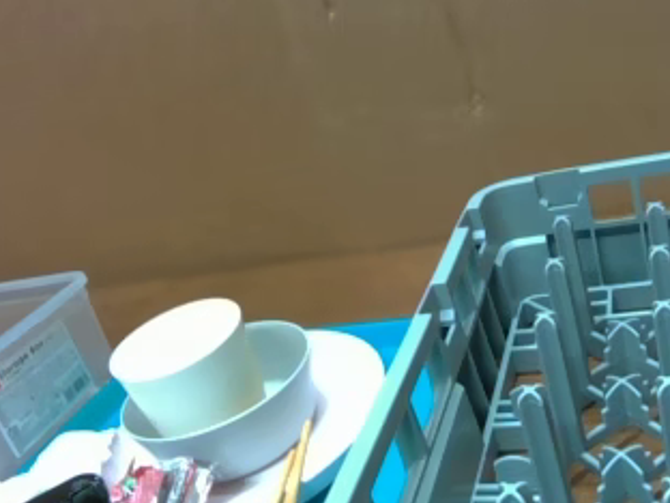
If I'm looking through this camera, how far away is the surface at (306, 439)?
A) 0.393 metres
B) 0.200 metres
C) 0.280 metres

A

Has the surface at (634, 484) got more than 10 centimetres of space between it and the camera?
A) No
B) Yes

B

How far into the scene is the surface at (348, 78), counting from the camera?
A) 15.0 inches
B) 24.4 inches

B

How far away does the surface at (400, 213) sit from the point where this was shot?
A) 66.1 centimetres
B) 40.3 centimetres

A

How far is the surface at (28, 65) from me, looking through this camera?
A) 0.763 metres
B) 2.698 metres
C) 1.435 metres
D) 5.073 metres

A

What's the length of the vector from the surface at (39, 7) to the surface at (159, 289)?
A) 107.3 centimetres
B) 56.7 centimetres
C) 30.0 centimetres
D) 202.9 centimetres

C

